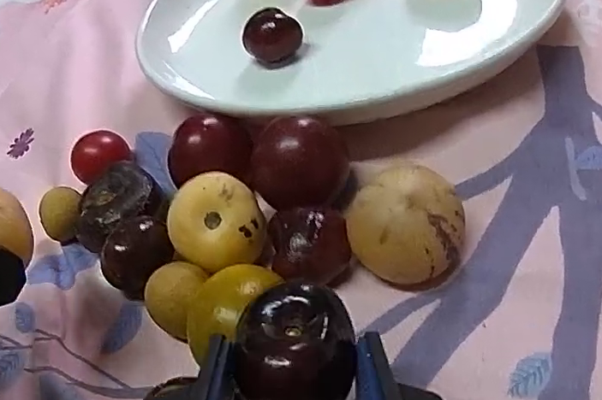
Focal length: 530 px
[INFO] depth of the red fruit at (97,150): 10.1 inches
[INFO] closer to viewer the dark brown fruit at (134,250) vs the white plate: the dark brown fruit
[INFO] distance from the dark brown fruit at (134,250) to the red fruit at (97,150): 3.3 inches
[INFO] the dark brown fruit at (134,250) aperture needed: 1.3 inches
